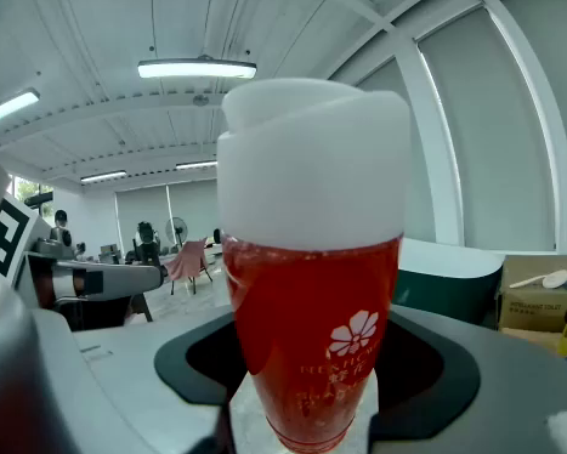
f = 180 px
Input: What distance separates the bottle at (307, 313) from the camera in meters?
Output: 0.048 m
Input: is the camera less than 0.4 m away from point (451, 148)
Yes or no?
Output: No
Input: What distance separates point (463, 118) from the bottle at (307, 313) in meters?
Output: 1.857 m
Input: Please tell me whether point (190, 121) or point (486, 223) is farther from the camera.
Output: Point (190, 121)
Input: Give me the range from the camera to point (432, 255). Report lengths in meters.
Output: 1.219 m
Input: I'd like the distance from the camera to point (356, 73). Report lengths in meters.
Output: 1.574 m
